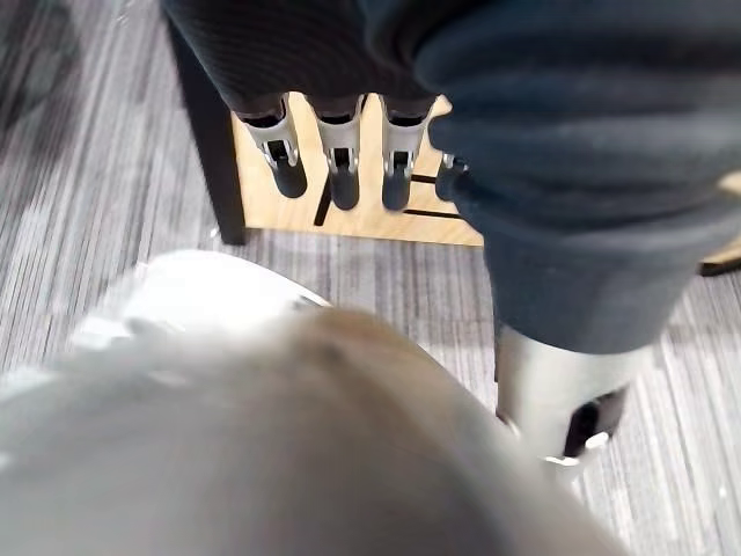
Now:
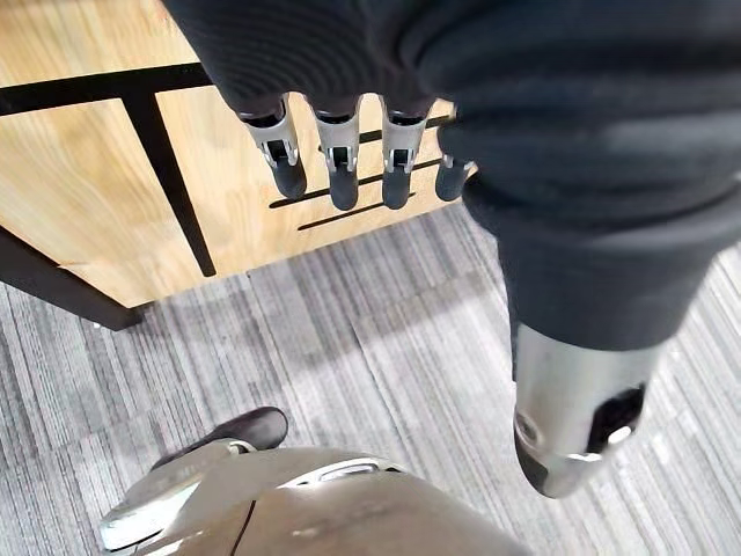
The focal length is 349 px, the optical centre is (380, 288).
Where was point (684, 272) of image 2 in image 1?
on the gripper
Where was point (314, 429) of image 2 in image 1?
hidden
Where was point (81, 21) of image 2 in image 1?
out of view
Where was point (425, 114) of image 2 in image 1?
on the gripper
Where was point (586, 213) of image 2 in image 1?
on the gripper
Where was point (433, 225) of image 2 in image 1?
hidden
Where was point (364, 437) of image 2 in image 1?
hidden
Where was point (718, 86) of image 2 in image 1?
on the gripper
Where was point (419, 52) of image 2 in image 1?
on the gripper
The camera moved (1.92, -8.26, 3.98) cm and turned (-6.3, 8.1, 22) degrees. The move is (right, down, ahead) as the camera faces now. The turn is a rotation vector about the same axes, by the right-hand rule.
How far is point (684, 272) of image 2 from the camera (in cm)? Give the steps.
Same point in image 1: it moves with the camera, so can't triangulate
Estimated depth ≈ 6.1 cm
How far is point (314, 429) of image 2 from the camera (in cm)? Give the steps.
Same point in image 1: hidden, so can't triangulate
Estimated depth ≈ 57.8 cm
